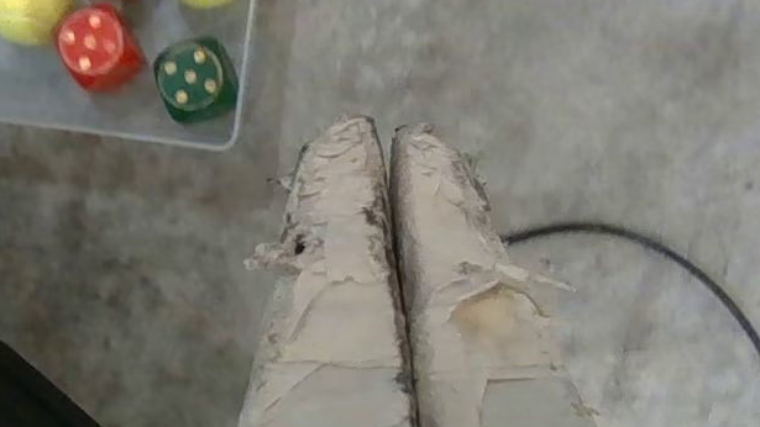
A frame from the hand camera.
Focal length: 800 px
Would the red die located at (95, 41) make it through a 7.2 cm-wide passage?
Yes
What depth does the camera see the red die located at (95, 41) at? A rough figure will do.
Maybe 22 in.
